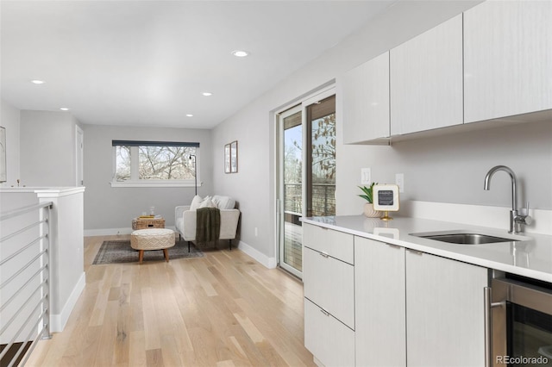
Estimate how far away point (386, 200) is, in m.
2.41
